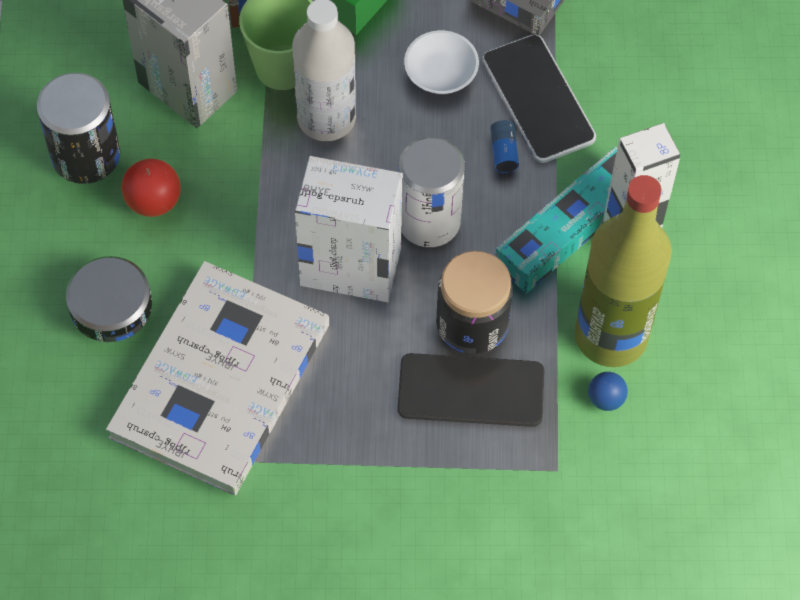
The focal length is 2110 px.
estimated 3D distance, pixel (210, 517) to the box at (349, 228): 0.32 metres.
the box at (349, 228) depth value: 2.05 metres.
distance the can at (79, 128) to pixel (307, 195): 0.26 metres.
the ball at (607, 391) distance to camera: 2.10 metres.
